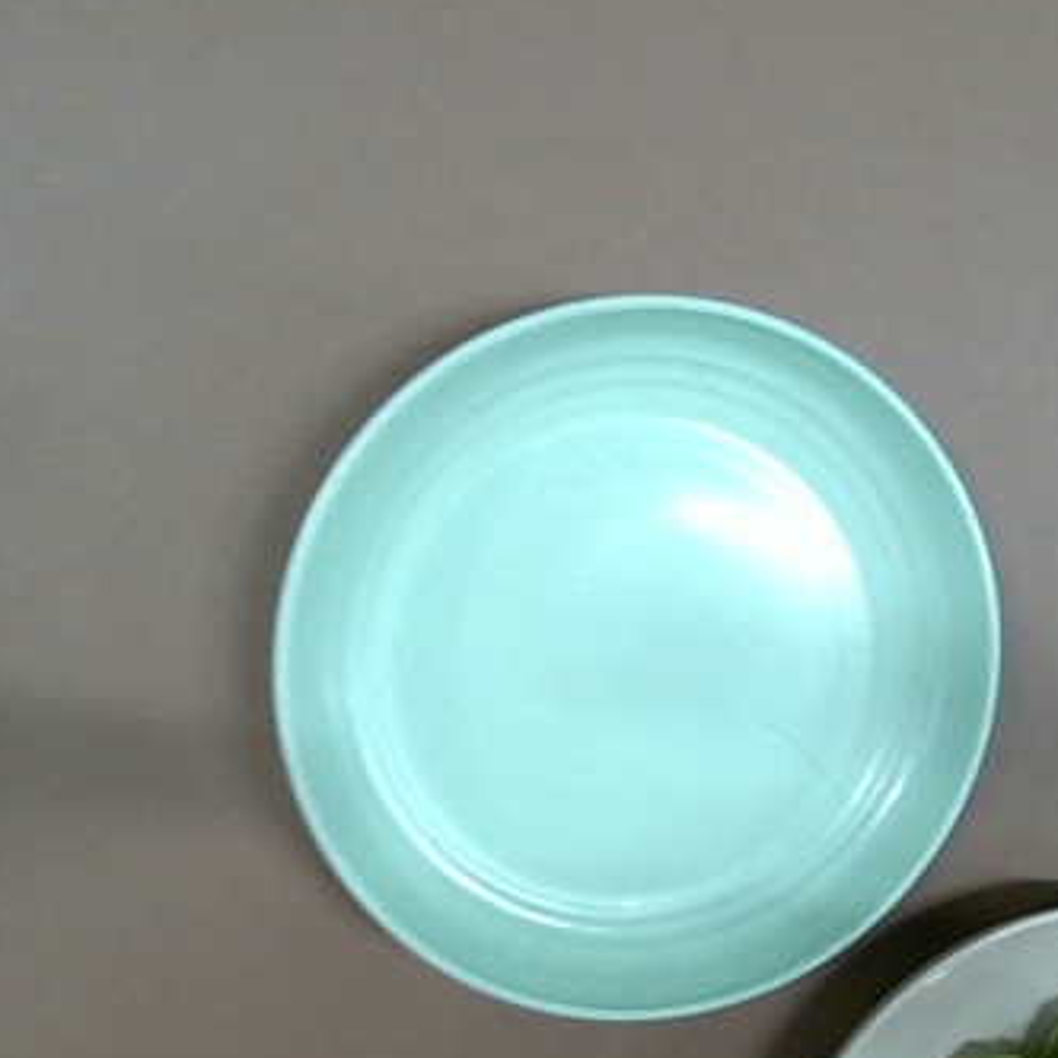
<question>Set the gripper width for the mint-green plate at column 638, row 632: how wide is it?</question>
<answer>roughly 19.7 cm</answer>
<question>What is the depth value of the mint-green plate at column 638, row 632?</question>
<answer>roughly 35.2 cm</answer>
